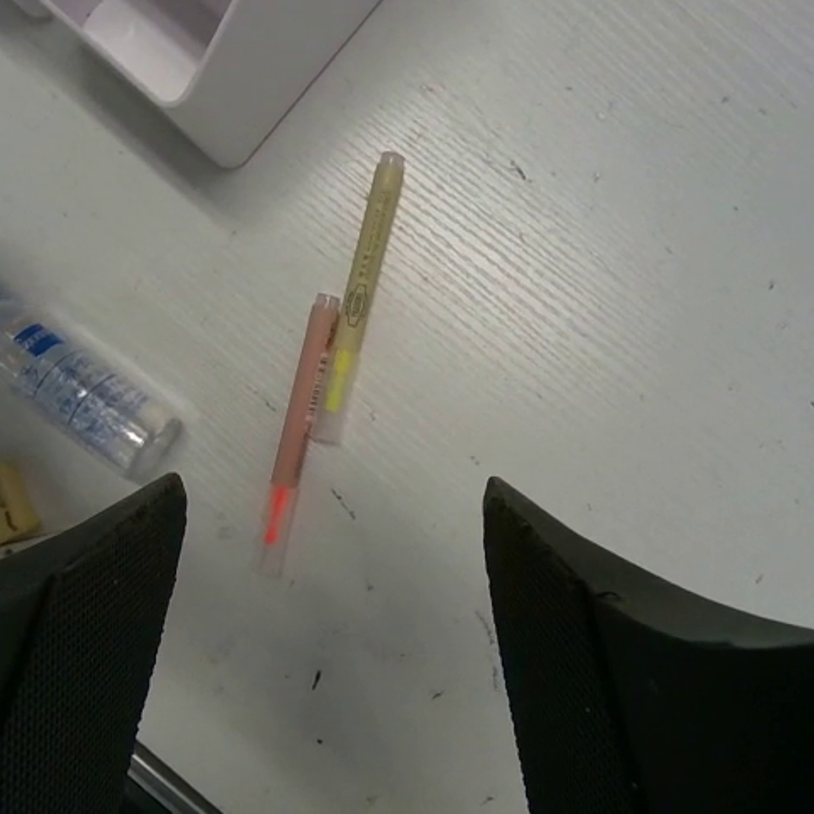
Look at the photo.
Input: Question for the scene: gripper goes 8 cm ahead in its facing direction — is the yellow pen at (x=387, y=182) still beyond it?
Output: Yes.
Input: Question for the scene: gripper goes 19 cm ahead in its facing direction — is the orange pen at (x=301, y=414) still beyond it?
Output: No.
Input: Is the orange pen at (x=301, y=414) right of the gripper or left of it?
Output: left
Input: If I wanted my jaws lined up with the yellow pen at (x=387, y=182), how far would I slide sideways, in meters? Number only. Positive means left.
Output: -0.016
